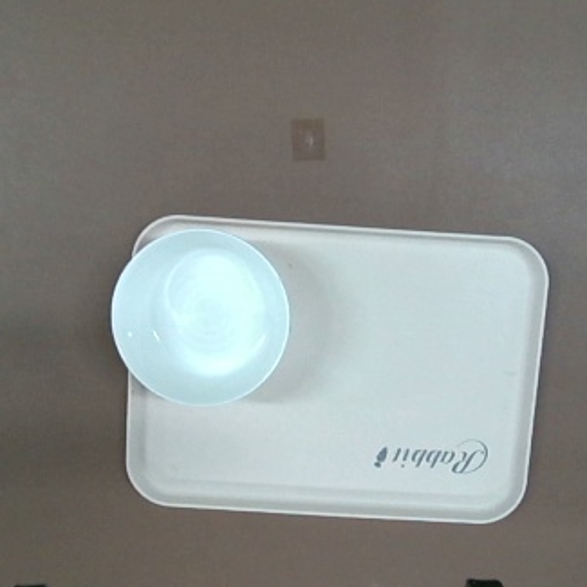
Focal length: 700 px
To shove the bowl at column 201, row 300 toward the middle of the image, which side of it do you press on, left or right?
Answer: left
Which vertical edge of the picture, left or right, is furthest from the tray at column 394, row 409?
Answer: left
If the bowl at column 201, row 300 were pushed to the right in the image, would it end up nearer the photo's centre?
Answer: yes
